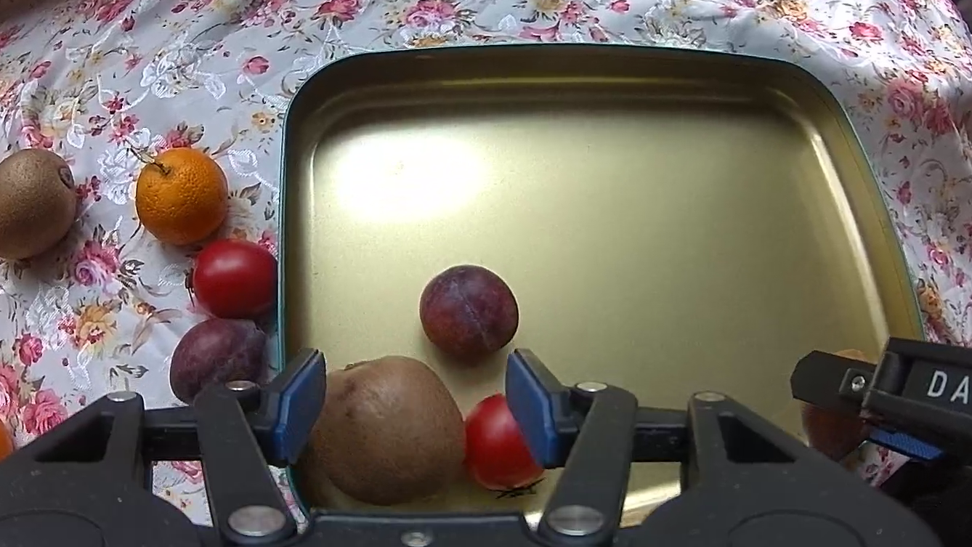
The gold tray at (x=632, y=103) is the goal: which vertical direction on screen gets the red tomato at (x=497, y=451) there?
Up
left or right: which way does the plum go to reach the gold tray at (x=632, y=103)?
Right
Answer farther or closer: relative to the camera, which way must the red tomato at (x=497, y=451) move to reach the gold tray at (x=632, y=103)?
Farther
